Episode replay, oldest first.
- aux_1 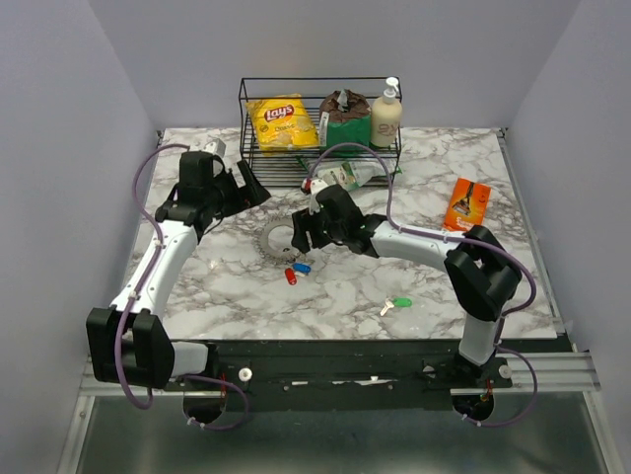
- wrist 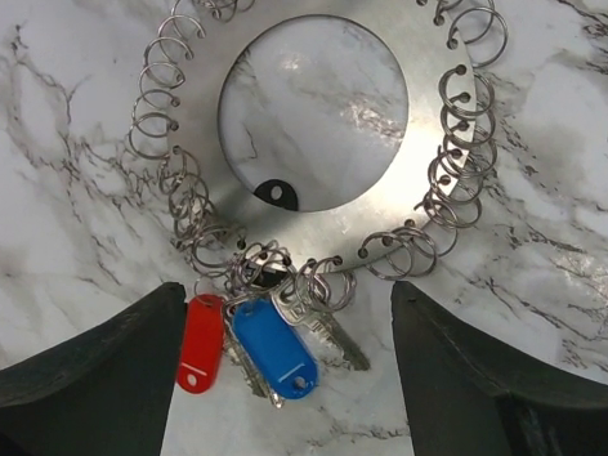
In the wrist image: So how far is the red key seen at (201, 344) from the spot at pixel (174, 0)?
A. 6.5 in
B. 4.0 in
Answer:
A
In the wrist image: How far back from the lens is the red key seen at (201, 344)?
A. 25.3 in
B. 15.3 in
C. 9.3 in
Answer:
C
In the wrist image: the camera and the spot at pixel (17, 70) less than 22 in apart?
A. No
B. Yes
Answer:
B
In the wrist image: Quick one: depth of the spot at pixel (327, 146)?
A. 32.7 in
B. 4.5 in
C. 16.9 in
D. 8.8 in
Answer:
D
